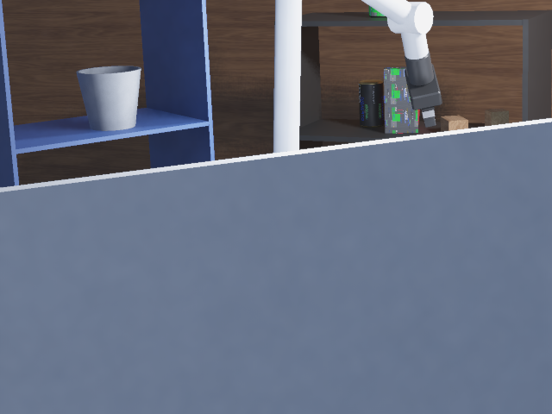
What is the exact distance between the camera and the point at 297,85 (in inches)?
74.03

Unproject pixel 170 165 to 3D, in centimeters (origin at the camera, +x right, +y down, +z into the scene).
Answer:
(-15.1, -6.0, 175.0)

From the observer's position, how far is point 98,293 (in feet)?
3.927

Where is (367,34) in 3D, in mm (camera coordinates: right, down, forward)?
(306, -573, 4072)

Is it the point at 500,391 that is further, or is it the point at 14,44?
the point at 14,44

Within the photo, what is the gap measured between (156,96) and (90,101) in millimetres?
177

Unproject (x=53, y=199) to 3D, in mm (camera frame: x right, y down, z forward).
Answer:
(-212, -7, 1160)

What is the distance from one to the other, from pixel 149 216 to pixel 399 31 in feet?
3.143

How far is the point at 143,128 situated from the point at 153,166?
0.199 m

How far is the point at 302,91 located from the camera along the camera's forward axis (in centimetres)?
333.2

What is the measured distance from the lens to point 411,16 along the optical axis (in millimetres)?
2011

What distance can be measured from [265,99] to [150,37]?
2.555m

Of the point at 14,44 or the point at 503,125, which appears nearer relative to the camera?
the point at 503,125

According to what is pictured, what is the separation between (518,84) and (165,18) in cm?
239.8

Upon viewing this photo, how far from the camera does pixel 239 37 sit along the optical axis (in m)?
4.271

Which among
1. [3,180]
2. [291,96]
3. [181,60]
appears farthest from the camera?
[291,96]

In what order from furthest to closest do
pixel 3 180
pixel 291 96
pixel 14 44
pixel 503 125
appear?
pixel 14 44
pixel 291 96
pixel 3 180
pixel 503 125

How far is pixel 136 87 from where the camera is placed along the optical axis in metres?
1.602

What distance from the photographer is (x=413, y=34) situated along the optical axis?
80.43 inches

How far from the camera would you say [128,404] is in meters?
1.233

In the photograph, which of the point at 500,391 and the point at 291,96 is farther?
the point at 291,96

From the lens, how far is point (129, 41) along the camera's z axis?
445.9 centimetres

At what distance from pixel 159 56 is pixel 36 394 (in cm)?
66.6
